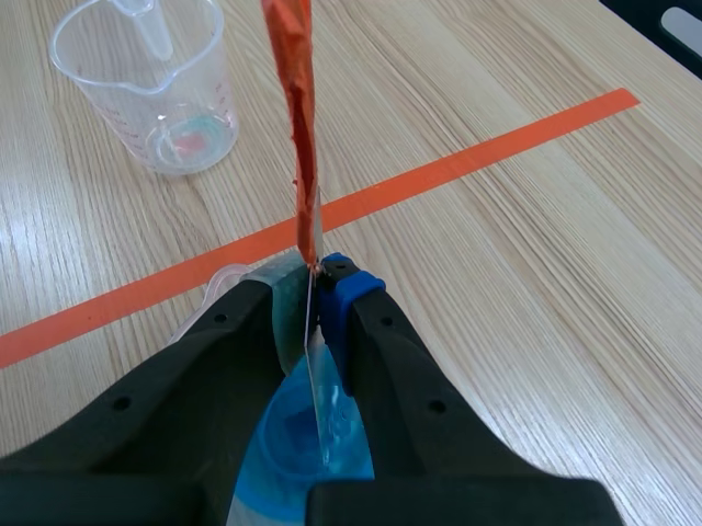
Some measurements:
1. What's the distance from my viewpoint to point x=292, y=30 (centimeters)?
7.4 cm
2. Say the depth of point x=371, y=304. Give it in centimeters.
9.7 cm
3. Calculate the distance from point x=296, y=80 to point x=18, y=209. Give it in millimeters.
297 mm
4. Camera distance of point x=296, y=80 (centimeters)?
7.8 cm
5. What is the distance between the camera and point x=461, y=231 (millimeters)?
273 mm
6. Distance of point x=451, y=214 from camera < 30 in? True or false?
true
